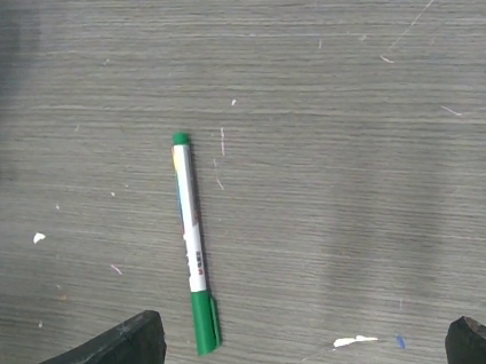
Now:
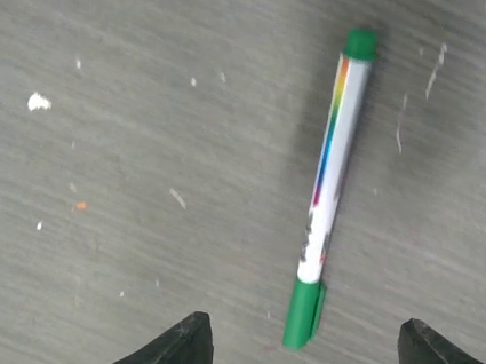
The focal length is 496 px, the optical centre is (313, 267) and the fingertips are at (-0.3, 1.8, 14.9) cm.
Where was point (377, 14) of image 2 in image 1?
[186, 126]
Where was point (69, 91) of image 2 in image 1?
[53, 223]
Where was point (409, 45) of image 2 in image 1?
[206, 134]
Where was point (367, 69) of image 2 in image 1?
[186, 149]
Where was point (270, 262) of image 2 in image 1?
[178, 295]
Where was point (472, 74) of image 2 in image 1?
[240, 135]
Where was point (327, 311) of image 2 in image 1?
[223, 321]
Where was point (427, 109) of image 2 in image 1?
[227, 161]
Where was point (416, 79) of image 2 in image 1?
[215, 148]
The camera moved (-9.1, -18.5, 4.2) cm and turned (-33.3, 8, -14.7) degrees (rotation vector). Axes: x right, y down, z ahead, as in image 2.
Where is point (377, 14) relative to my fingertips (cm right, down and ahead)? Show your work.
In image 1: (186, 126)
Lens distortion: small
With the camera's turn undone = (186, 126) rotated by (33.3, -8, 14.7) degrees = (135, -396)
Shift in y = -396 - 14 = -410 px
Pixels from centre = -396 - 267 = -663 px
Depth = (focal length · move down - pixels from centre · move ahead) / shift = (496 · (-18.5) - (-663) · 4.2) / (-410) = (-9176 - (-2784.6)) / (-410) = -6391.4 / (-410) = 15.6 cm
Right of the camera = (x - centre x) · depth / focal length = (377 - 313) · 15.6 / 496 = 2.0 cm
Down from the camera = (y - centre y) · depth / focal length = (14 - 267) · 15.6 / 496 = -8.0 cm
From the fingertips = (right, down, depth) - fingertips = (2.0, -8.0, 15.6) - (-0.3, 1.8, 14.9) = (2.3, -9.8, 0.7) cm
If I closed now, would that point be between the fingertips? no
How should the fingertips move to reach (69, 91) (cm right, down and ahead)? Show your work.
In image 1: (53, 223)
Lens distortion: small
With the camera's turn undone = (53, 223) rotated by (33.3, -8, 14.7) degrees = (-81, -272)
Shift in y = -272 - 91 = -363 px
Pixels from centre = -272 - 267 = -539 px
Depth = (focal length · move down - pixels from centre · move ahead) / shift = (496 · (-18.5) - (-539) · 4.2) / (-363) = (-9176 - (-2263.8)) / (-363) = -6912.2 / (-363) = 19.0 cm
Right of the camera ≈ -9.5 cm
Down from the camera ≈ -6.9 cm
From the fingertips = (right, down, depth) - fingertips = (-9.5, -6.9, 19.0) - (-0.3, 1.8, 14.9) = (-9.2, -8.7, 4.1) cm
If I closed now, would that point be between the fingertips? no
